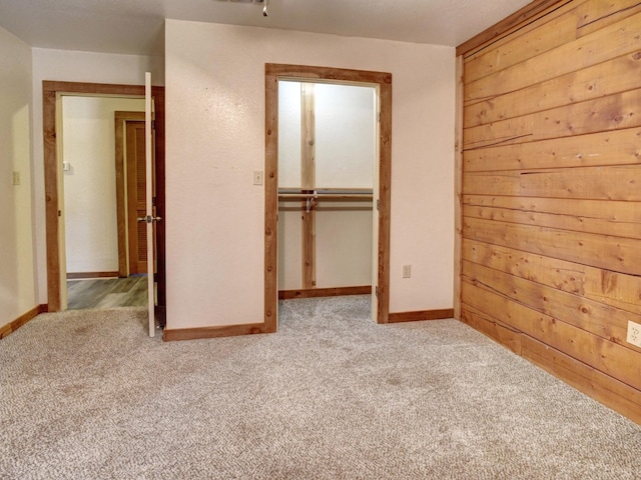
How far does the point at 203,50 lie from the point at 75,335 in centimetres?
226

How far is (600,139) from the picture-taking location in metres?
2.22

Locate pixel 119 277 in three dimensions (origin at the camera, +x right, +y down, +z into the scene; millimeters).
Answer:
(-2481, 464, 5434)

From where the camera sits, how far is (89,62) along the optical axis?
3738 mm

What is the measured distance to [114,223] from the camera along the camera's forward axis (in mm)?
5426

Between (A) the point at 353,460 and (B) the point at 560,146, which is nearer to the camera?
(A) the point at 353,460

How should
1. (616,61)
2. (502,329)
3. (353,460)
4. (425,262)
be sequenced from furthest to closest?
(425,262)
(502,329)
(616,61)
(353,460)

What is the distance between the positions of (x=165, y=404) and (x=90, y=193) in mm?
4034

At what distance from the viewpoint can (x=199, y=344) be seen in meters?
3.07

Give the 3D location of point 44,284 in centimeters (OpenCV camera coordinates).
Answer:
(-240, 39, 382)

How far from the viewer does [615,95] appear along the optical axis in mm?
2137

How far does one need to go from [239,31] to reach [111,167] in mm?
3083

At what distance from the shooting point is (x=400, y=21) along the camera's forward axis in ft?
9.83

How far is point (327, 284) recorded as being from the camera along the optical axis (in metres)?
4.57

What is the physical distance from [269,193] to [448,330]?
67.4 inches

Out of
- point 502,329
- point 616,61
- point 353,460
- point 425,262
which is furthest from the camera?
point 425,262

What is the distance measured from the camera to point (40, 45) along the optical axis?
3584mm

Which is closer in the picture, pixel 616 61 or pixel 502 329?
pixel 616 61

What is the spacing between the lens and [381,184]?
3.46 m

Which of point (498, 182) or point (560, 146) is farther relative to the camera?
point (498, 182)

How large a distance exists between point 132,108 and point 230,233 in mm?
3056

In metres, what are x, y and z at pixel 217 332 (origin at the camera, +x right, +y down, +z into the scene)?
(-0.75, 0.68, 3.23)

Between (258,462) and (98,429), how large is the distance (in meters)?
0.77
